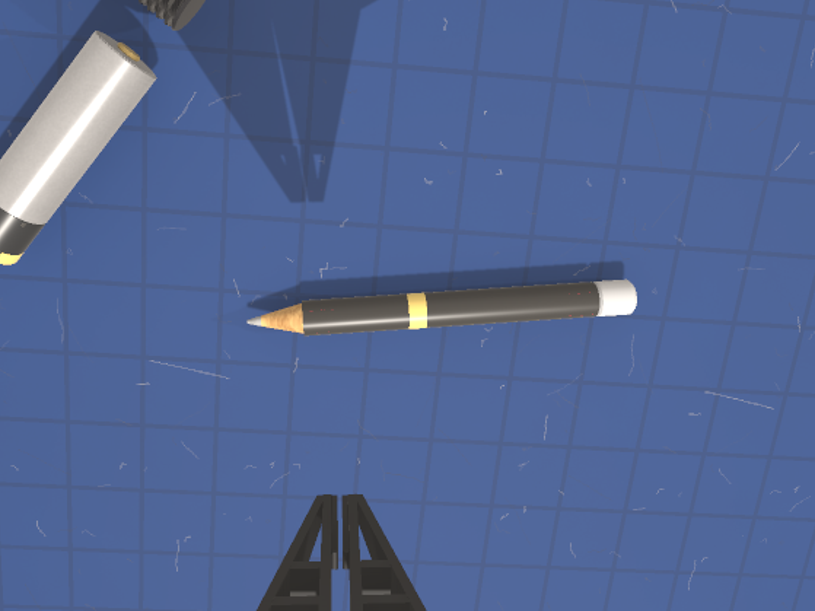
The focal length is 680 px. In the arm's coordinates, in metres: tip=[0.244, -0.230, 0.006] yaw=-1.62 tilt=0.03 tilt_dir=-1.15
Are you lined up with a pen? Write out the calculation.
Pen: at (454, 308)
Spot straight below the gripper: (332, 360)
Gap right in the picture ≈ 0.035 m
Gap up in the picture ≈ 0.020 m
Picture right, in the arm's axes = (cos(yaw), sin(yaw)) = (cos(-1.62), sin(-1.62)) = (-0.049, -0.999)
Picture up, in the arm's axes = (-sin(yaw), cos(yaw)) = (0.999, -0.049)
Move = gap right · picture right + gap up · picture up = 0.035 · (-0.049, -0.999) + 0.020 · (0.999, -0.049) = (0.018, -0.036) m
New position = tip + move = (0.244, -0.230) + (0.018, -0.036) = (0.262, -0.266) m
Distance to move = √(0.018² + (-0.036)²) = 0.040 m
Lined up (within 0.02 m)? 0.040 ≥ 0.02, so no
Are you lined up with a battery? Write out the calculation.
Battery: at (54, 150)
Spot straight below the gripper: (332, 360)
Gap right in the picture ≈ -0.069 m
Gap up in the picture ≈ 0.066 m
Picture right, in the arm's axes = (cos(yaw), sin(yaw)) = (cos(-1.62), sin(-1.62)) = (-0.049, -0.999)
Picture up, in the arm's axes = (-sin(yaw), cos(yaw)) = (0.999, -0.049)
Move = gap right · picture right + gap up · picture up = -0.069 · (-0.049, -0.999) + 0.066 · (0.999, -0.049) = (0.069, 0.066) m
New position = tip + move = (0.244, -0.230) + (0.069, 0.066) = (0.313, -0.164) m
Distance to move = √(0.069² + 0.066²) = 0.095 m
Lined up (within 0.02 m)? 0.095 ≥ 0.02, so no
